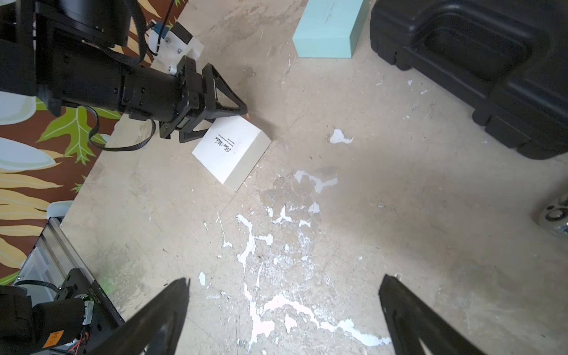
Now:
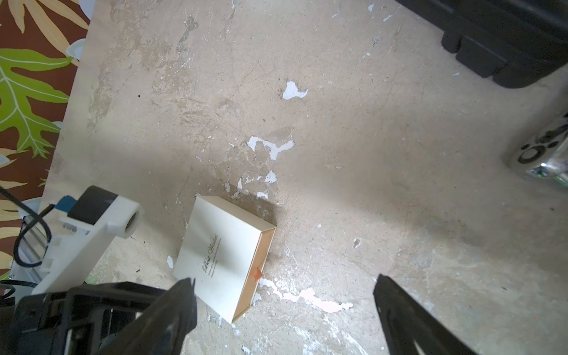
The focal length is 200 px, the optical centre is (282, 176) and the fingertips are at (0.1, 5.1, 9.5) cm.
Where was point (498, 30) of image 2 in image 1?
[523, 116]
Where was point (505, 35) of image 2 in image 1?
[529, 120]
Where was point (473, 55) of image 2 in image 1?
[500, 130]
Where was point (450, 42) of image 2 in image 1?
[480, 118]
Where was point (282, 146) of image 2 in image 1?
[327, 182]
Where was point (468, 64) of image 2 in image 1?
[495, 135]
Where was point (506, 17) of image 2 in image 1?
[530, 108]
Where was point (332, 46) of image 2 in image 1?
[376, 106]
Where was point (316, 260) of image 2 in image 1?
[356, 291]
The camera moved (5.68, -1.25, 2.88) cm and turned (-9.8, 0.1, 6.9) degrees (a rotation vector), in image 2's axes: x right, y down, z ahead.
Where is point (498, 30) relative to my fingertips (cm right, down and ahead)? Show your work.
In image 1: (523, 116)
Lens distortion: small
Without the rotation = (523, 116) rotated by (9.8, -0.1, -6.9) degrees = (531, 45)
Shift in x = 531 - 498 = 33 px
Pixels from centre = 531 - 282 = 249 px
Depth = (focal length * move right - pixels from centre * move ahead) / shift = (200 * 5.68 - 249 * 2.88) / 33 = (1136 - 717.12) / 33 = 418.88 / 33 = 12.7 cm
Right of the camera: about 13.8 cm
Down from the camera: about -8.6 cm
From the fingertips = (right, down, depth) - fingertips = (13.8, -8.6, 12.7) - (0.1, 5.1, 9.5) = (13.7, -13.7, 3.2) cm
Is that point where the fingertips would close? no
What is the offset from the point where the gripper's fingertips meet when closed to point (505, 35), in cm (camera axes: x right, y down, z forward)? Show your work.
In image 1: (529, 120)
Lens distortion: small
Without the rotation = (529, 120) rotated by (9.8, -0.1, -6.9) degrees = (537, 48)
Shift in x = 537 - 505 = 32 px
Pixels from centre = 537 - 282 = 255 px
Depth = (focal length * move right - pixels from centre * move ahead) / shift = (200 * 5.68 - 255 * 2.88) / 32 = (1136 - 734.4) / 32 = 401.6 / 32 = 12.6 cm
Right of the camera: about 14.1 cm
Down from the camera: about -8.3 cm
From the fingertips = (right, down, depth) - fingertips = (14.1, -8.3, 12.6) - (0.1, 5.1, 9.5) = (14.0, -13.4, 3.1) cm
Is that point where the fingertips would close? no
